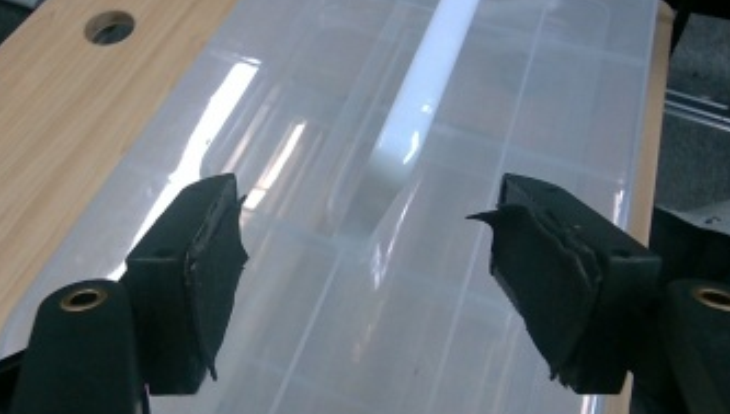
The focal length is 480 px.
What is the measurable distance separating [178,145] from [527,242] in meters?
0.354

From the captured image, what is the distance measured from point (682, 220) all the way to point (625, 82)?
137 mm

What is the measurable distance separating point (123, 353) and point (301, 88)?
389 millimetres

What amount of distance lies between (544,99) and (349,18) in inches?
7.87

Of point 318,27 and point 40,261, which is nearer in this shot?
point 40,261

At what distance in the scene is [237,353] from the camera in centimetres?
31.2

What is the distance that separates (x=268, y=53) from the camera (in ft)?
1.461

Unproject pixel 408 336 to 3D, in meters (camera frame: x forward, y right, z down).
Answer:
(0.325, 0.029, 0.088)

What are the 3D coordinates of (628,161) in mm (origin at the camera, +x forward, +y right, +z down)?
(407, 216, -38)

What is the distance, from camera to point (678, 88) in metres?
1.298

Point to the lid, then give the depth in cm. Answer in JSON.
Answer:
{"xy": [439, 318], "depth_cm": 33.3}

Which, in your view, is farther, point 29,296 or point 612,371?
point 29,296

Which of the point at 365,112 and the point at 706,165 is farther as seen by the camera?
the point at 706,165

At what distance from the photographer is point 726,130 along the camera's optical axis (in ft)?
4.060

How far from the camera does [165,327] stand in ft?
0.249

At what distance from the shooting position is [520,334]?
33.2 centimetres

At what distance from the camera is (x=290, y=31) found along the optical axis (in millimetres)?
460

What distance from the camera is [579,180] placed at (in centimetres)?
39.5
